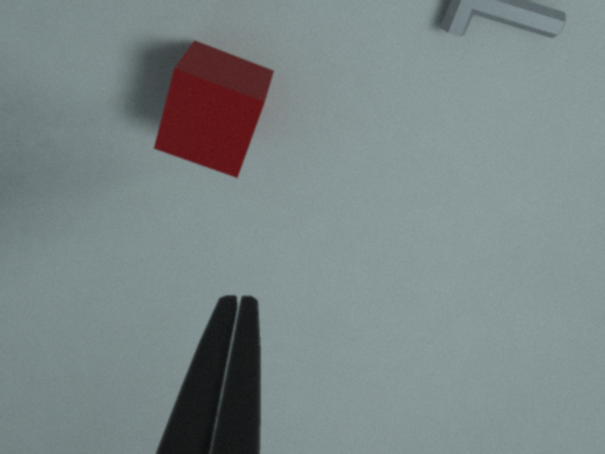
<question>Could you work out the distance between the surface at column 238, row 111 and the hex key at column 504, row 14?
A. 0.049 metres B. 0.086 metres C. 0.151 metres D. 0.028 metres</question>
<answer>B.</answer>
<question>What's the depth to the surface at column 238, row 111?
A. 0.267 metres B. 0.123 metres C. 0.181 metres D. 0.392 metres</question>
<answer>C.</answer>
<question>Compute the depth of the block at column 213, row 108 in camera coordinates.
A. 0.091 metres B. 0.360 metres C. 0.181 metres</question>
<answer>C.</answer>
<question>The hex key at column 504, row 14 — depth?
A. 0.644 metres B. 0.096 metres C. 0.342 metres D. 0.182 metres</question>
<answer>D.</answer>
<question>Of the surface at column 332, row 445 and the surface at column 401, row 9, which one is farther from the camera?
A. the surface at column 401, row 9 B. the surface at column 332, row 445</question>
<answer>B.</answer>
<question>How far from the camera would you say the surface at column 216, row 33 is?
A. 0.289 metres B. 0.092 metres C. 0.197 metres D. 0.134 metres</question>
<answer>C.</answer>
